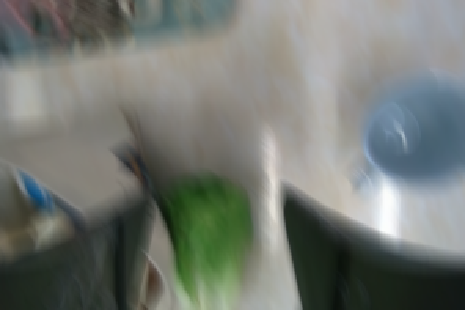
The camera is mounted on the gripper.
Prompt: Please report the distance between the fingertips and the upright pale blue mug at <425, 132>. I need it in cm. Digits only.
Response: 23.5

